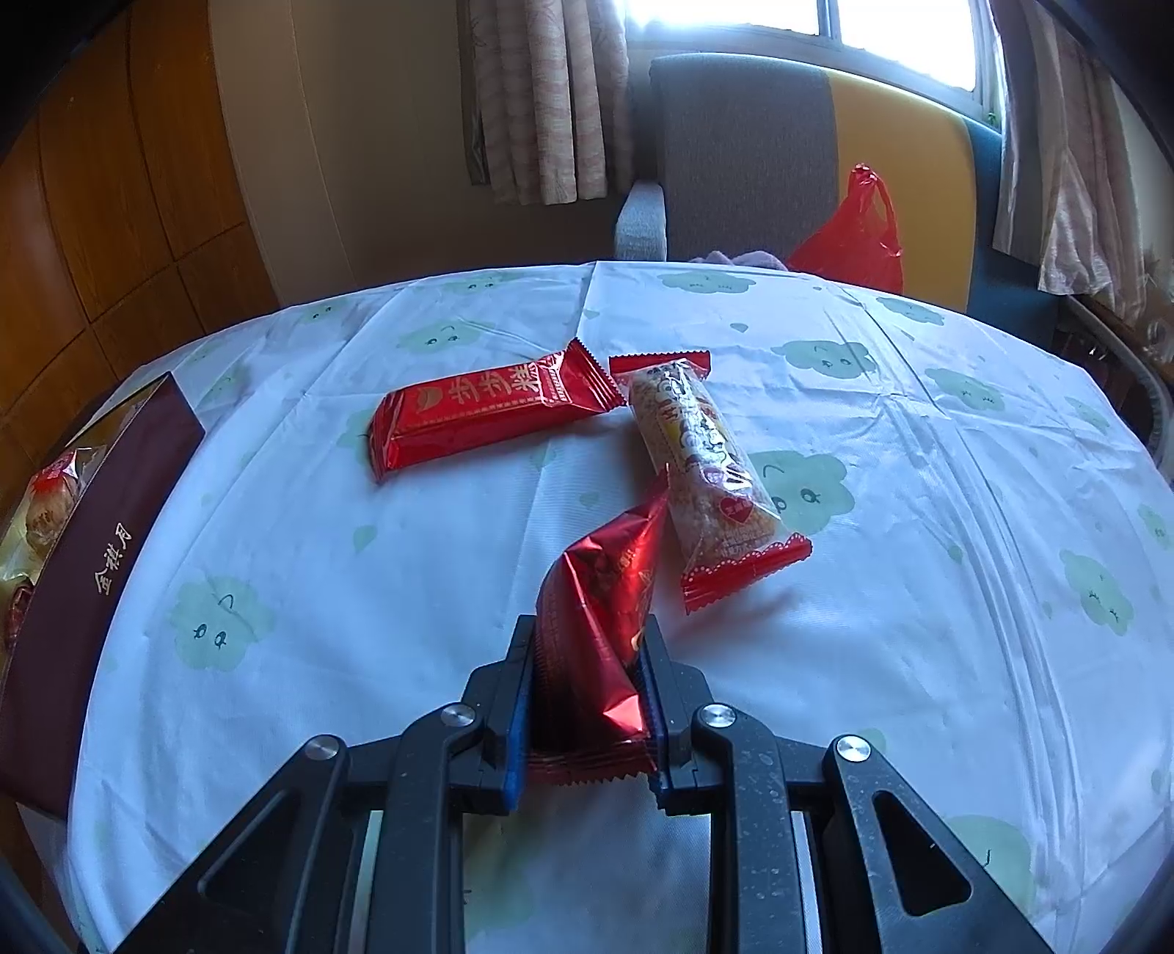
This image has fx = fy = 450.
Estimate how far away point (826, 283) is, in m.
0.298
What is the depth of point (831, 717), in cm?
10.1
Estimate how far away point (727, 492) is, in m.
0.127
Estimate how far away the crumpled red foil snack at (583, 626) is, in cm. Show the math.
Physical size ≈ 2.3 cm
Edges: (535, 624), (642, 629)
Size in the image = √((642 - 535)² + (629 - 624)²) = 107 px
Depth = focal length · physical size / size in the image = 450 · 2.3 / 107 = 9.7 cm
